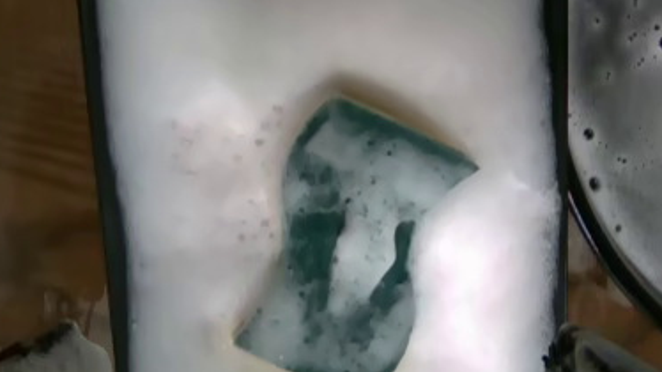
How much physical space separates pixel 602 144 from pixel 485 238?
0.077m

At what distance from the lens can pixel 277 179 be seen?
0.240 metres

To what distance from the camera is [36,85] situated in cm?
24.9

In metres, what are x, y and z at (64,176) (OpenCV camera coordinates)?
(-0.121, -0.004, 0.257)

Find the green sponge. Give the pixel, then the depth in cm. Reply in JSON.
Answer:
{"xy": [353, 241], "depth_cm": 24.3}

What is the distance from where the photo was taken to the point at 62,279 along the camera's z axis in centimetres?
26.6

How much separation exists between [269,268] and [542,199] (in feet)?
0.396

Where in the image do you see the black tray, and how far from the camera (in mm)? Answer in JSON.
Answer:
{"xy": [331, 7], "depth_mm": 228}

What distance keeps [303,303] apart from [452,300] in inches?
2.52

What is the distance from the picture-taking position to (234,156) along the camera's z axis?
0.779 ft

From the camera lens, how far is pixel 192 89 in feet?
0.753

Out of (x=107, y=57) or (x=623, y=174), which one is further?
(x=623, y=174)

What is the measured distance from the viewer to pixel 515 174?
0.243m

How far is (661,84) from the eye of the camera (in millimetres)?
267

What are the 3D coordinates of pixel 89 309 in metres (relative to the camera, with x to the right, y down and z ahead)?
(-0.113, 0.057, 0.270)

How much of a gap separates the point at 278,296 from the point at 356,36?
11.3 cm

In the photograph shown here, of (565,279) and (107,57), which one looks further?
(565,279)

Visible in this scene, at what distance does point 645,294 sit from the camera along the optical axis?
11.03 inches
